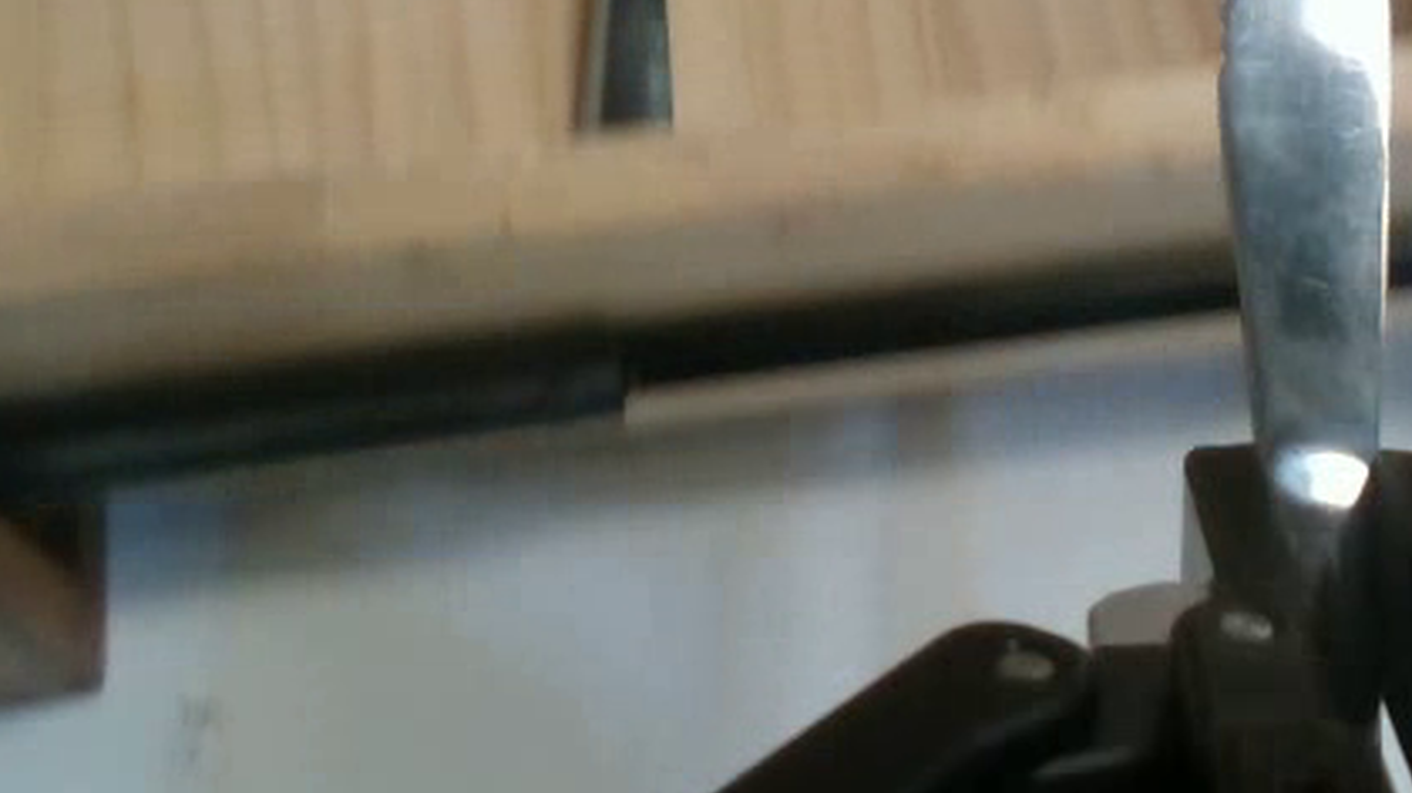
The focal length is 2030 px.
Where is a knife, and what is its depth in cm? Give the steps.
Position in the image: (1306, 75)
Endpoints: (1228, 11), (1390, 11)
Span in the image = 1390 - 1228 = 162 px
True span ≈ 1.4 cm
Distance = focal length · true span / span in the image = 2030 · 1.4 / 162 = 17.5 cm
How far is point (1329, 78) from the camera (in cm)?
17.6
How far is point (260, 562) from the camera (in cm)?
39.8
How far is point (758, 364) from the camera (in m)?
0.353
